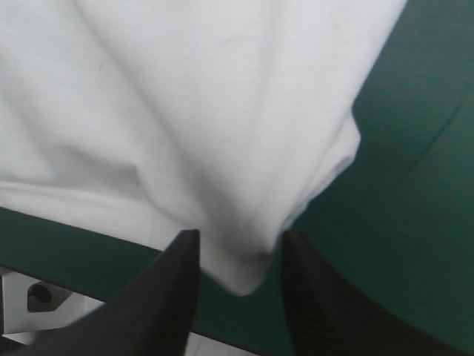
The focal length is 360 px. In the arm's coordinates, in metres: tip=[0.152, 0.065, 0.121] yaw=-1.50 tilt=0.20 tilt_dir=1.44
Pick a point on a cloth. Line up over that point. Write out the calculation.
Cloth: pixel (138, 116)
Spot straight below the gripper: (258, 202)
Error right in the image ≈ -0.053 m
Error up in the image ≈ 0.036 m
Image right, in the arm's axes = (cos(yaw), sin(yaw)) = (cos(-1.50), sin(-1.50)) = (0.071, -0.997)
Image up, in the arm's axes = (-sin(yaw), cos(yaw)) = (0.997, 0.071)
Move = error right * image right + error up * image up = -0.053 * (0.071, -0.997) + 0.036 * (0.997, 0.071) = (0.032, 0.055) m
Goal = tip + move = (0.152, 0.065) + (0.032, 0.055) = (0.184, 0.120) m
Length of the move = sqrt(0.032^2 + 0.055^2) = 0.064 m
Lined up already (within 0.02 m)? 0.064 >= 0.02, so no
